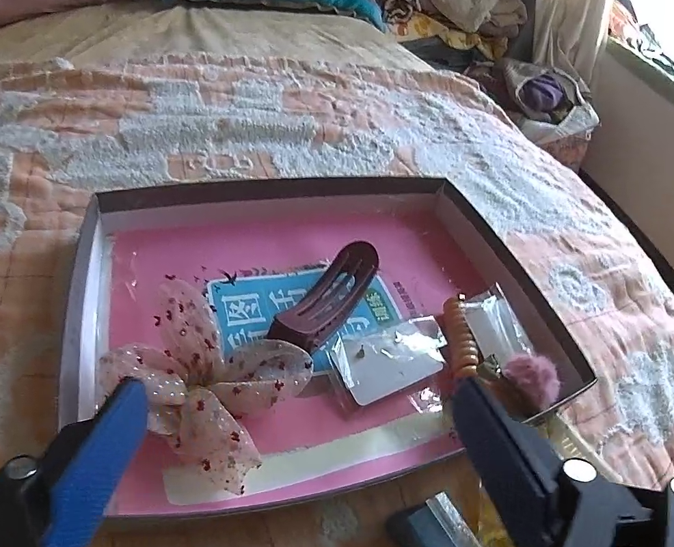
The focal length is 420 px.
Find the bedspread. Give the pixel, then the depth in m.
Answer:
[25,261], 0.248 m

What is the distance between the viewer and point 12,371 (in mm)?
191

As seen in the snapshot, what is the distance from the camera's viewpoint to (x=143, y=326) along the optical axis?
0.784 feet

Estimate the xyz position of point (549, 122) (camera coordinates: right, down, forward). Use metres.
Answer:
(0.776, -0.535, 1.309)

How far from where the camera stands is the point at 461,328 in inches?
10.50

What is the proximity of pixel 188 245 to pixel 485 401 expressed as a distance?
0.250 metres

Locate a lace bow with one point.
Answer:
[203,384]

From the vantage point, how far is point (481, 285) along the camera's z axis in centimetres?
33.0

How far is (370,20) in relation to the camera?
1.068 metres

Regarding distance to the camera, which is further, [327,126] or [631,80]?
[631,80]

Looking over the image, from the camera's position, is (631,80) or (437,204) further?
(631,80)

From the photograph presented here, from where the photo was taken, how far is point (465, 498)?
0.691 feet

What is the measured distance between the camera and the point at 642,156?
1329mm

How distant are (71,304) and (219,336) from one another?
87 millimetres

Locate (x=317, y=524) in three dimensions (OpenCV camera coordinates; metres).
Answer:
(-0.007, 0.125, 0.184)

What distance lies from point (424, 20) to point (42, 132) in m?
1.512

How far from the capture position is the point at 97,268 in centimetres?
25.0

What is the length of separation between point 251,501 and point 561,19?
1.988m

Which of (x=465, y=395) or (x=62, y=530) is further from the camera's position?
(x=465, y=395)
